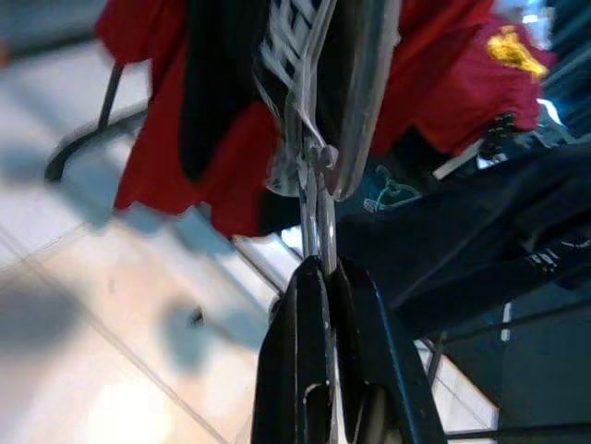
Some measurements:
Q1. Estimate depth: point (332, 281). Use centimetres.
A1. 9.3 centimeters

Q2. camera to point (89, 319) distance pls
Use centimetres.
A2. 77.0 centimeters

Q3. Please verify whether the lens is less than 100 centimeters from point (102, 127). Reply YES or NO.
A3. YES

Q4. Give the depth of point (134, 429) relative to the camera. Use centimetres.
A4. 72.1 centimeters

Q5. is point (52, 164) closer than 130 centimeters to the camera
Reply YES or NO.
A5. YES

